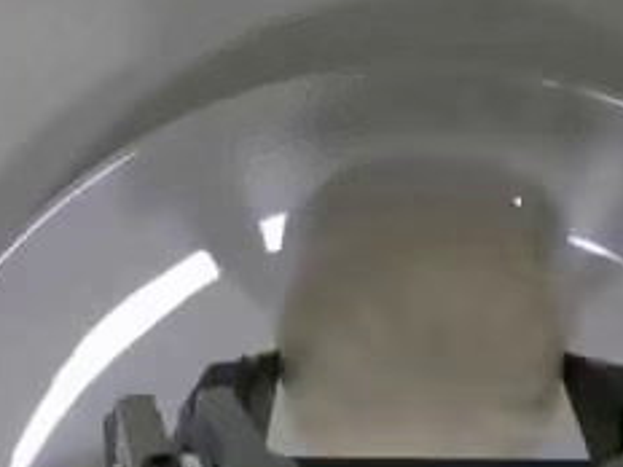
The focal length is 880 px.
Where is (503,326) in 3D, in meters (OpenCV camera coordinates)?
(0.053, 0.025, 0.238)

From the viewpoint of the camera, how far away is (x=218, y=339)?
10.09 inches

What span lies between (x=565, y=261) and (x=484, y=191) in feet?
0.103

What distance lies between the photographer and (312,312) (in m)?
0.244

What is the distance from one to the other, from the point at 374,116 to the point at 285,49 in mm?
38

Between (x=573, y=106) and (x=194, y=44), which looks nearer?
(x=573, y=106)

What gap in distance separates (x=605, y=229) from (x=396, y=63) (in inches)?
3.02

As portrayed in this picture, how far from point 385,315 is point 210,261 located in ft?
0.168

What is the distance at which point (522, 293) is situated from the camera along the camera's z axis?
239mm

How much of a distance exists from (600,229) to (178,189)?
0.387ft

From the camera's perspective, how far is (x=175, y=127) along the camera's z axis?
0.769 feet

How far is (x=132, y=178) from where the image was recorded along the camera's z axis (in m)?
0.238

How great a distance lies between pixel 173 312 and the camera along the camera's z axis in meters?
0.254

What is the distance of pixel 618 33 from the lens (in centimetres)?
24.9

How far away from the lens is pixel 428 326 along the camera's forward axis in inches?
9.43

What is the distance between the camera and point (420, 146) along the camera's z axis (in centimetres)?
24.0

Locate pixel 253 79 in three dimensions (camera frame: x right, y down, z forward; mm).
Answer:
(-16, -45, 256)

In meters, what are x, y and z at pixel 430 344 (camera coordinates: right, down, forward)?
(0.033, 0.030, 0.239)

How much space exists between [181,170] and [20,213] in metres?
0.056
